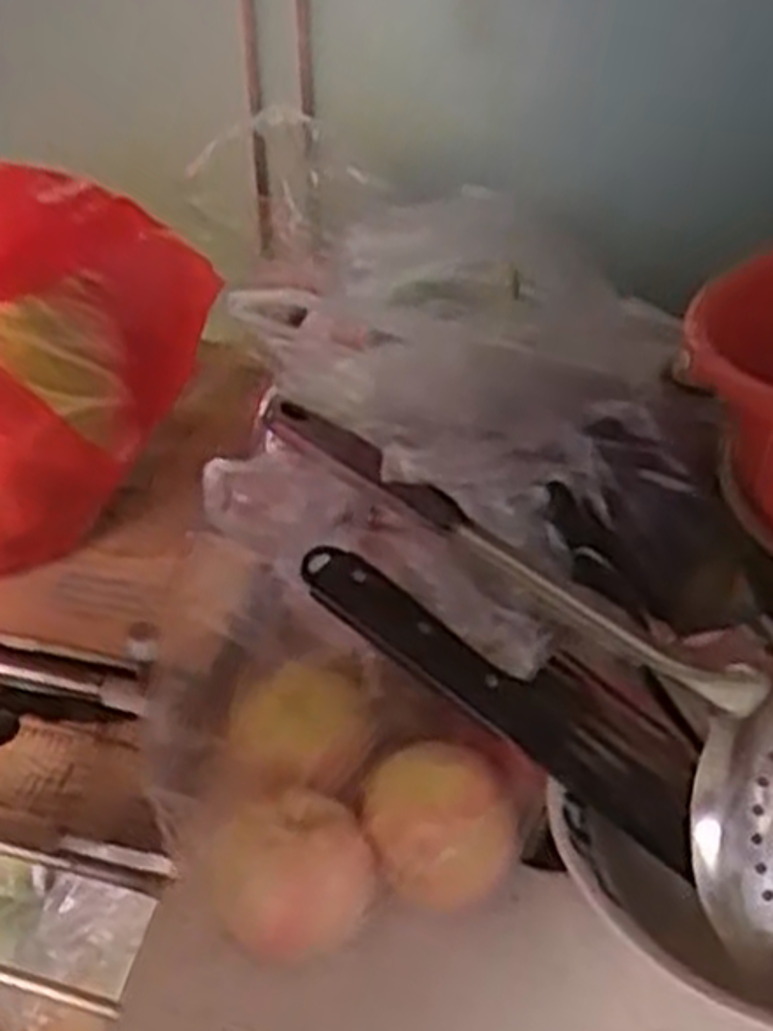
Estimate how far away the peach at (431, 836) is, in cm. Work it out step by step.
Edges: (439, 741), (439, 911)
True size ~ 8.3 cm
Size in the image = 911 - 741 = 170 px
Focal length ~ 1300 px
Depth = focal length * true size / size in the image = 1300 * 8.3 / 170 = 63.5 cm
